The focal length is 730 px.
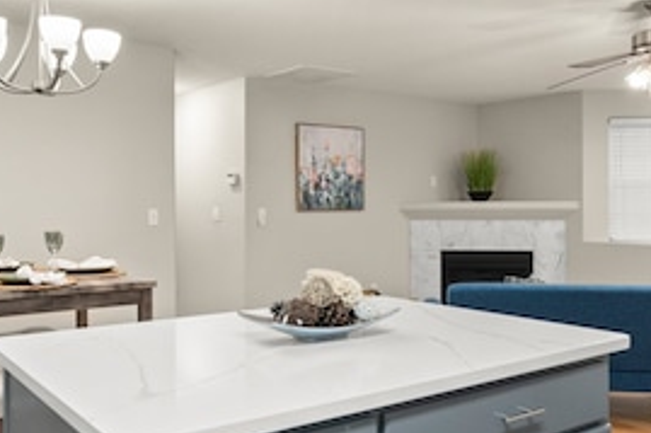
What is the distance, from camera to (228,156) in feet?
20.3

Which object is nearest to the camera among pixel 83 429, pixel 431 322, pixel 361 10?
pixel 83 429

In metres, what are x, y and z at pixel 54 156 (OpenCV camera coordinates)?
(-1.63, -0.37, 4.31)

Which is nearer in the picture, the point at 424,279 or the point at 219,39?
the point at 219,39

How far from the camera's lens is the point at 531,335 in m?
1.83

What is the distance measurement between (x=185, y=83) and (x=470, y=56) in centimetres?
251

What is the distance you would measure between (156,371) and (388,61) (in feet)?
13.8

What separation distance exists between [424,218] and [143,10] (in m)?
3.82

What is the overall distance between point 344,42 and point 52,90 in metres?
2.26

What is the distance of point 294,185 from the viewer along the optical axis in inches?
246

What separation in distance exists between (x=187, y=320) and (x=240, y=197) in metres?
3.94

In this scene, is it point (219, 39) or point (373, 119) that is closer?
point (219, 39)

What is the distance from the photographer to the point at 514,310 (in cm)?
410

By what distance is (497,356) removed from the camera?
1583mm

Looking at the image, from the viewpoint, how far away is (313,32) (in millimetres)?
4440

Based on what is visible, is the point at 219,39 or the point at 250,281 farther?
the point at 250,281

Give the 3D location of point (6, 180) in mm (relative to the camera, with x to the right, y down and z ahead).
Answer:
(-1844, -214, 4144)

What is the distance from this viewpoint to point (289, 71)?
566 centimetres

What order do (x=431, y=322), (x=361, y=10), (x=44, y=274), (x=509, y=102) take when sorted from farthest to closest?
(x=509, y=102) → (x=361, y=10) → (x=44, y=274) → (x=431, y=322)

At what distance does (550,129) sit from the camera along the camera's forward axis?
270 inches

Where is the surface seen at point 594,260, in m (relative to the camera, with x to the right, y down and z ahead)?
(2.41, 0.38, 6.58)

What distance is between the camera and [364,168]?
6655 mm

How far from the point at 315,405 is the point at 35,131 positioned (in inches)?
140
